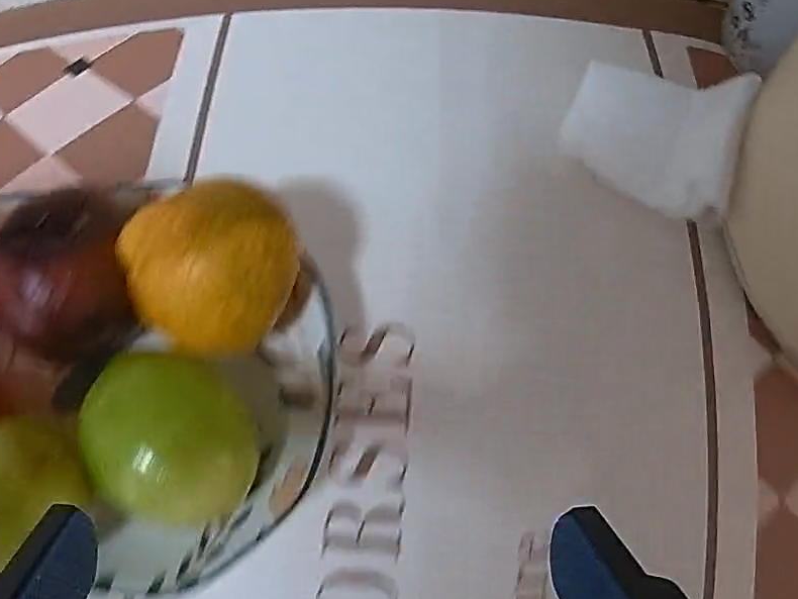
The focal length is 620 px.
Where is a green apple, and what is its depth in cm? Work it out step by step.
Position in the image: (165, 437)
Opposite edges: (79, 439), (258, 439)
Span in the image = 258 - 79 = 179 px
Real span: about 5.7 cm
Distance = focal length * real span / span in the image = 620 * 5.7 / 179 = 19.7 cm
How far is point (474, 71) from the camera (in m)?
0.272
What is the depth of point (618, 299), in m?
0.231
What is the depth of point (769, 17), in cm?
21.2
